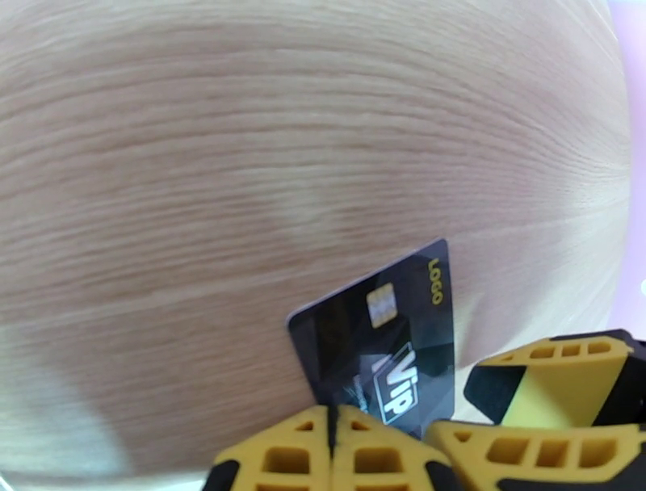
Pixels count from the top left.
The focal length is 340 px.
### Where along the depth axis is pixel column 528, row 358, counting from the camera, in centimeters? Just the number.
10.2

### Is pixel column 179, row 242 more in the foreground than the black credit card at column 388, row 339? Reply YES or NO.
YES

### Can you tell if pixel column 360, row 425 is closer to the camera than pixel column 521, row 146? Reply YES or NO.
YES

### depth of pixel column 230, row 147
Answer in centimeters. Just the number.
6.3

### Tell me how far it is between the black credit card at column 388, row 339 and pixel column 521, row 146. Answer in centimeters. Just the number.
8.7

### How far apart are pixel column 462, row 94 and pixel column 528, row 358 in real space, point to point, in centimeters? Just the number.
9.2

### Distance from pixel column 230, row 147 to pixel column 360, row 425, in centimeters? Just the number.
7.2

